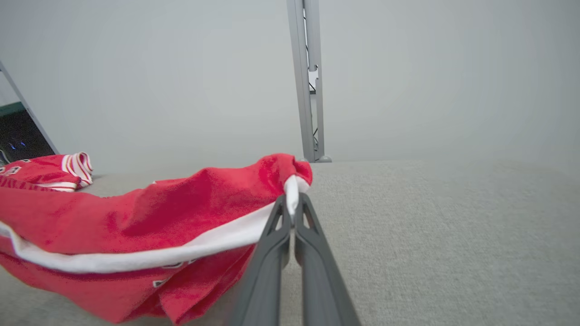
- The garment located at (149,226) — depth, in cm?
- It's roughly 12.3 centimeters from the lens.
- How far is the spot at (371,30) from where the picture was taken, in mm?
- Estimated at 520 millimeters.
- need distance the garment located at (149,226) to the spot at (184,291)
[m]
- About 0.041 meters apart.
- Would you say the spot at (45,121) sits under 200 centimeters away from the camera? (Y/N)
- Y
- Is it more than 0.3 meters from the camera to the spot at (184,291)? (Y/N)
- N
